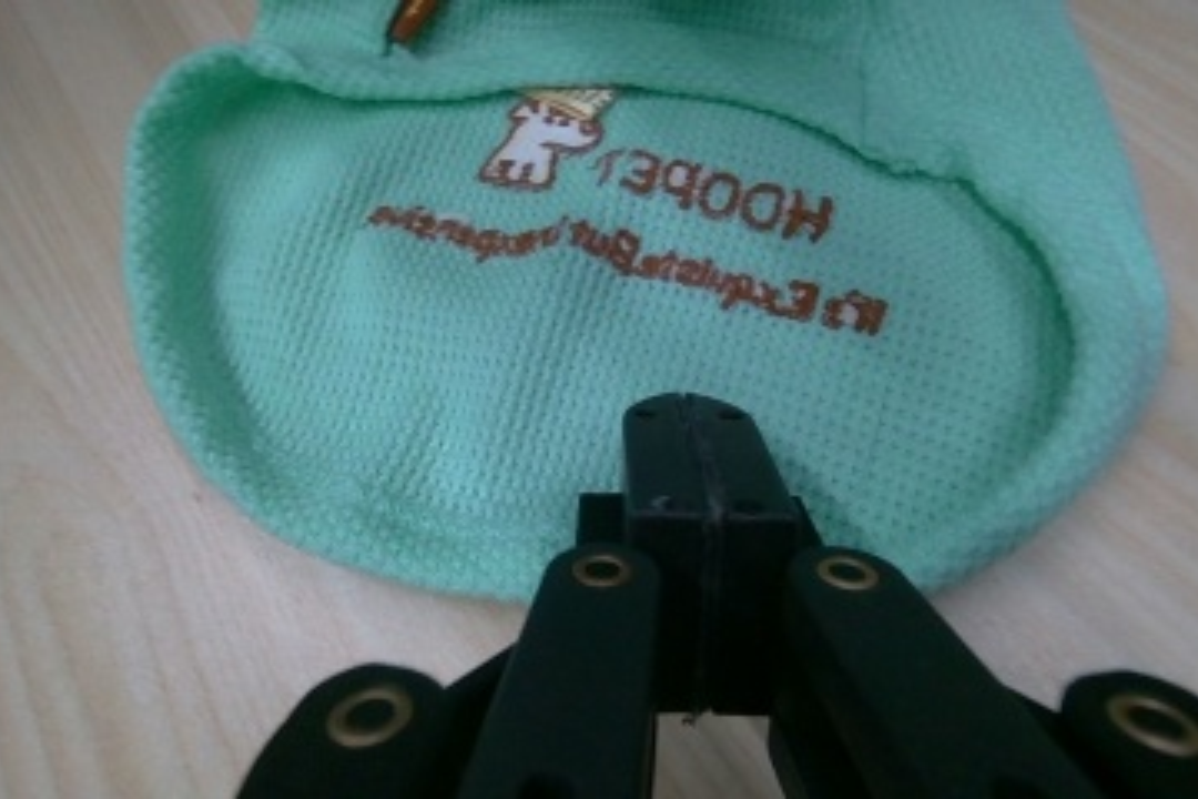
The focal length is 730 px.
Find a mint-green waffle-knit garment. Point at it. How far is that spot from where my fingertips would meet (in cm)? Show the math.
Where the fingertips would meet: pixel (665, 441), depth ~ 11.2 cm
Mint-green waffle-knit garment: pixel (826, 241), depth ~ 12.7 cm
Forward = object depth - fingertip depth = 12.7 - 11.2 = 1.5 cm
Right of the fingertips ~ 3.0 cm
Down from the fingertips ~ -3.4 cm
Straight-line distance = sqrt(forward**2 + right**2 + down**2) = sqrt(1.5**2 + 3.0**2 + (-3.4)**2) = 4.8 cm
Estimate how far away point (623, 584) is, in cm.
6.5
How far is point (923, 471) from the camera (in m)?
0.111
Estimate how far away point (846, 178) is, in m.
0.133
